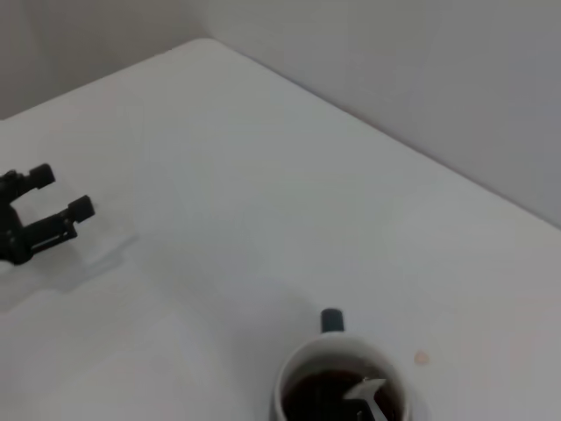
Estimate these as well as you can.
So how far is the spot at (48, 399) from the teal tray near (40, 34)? I can't find the teal tray in this picture.
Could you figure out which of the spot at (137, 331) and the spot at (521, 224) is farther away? The spot at (521, 224)
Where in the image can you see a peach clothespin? I don't see the peach clothespin anywhere in the frame.
